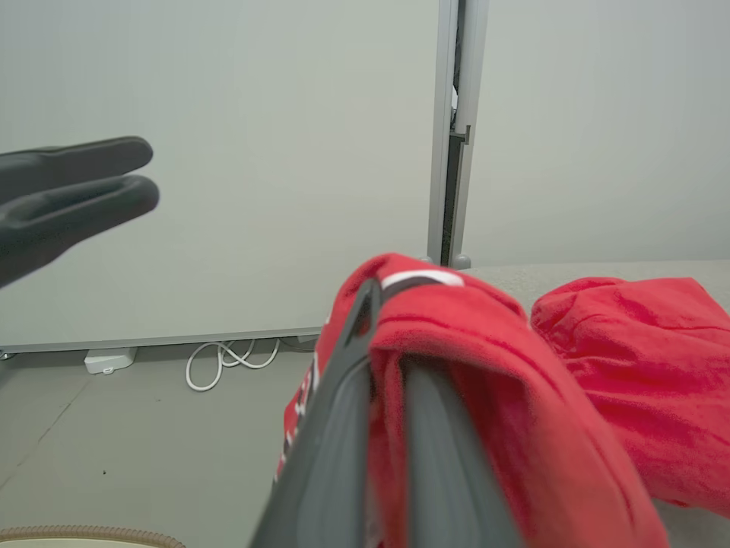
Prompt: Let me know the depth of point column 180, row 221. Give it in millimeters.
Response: 720 mm

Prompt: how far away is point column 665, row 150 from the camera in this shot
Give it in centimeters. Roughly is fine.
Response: 68 cm

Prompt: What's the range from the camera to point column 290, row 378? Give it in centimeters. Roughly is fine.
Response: 83 cm

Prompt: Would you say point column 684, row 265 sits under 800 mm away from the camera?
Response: Yes

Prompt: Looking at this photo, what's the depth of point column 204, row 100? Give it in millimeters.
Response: 624 mm

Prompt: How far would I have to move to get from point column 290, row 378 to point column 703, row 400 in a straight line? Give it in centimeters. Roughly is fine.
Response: 75 cm

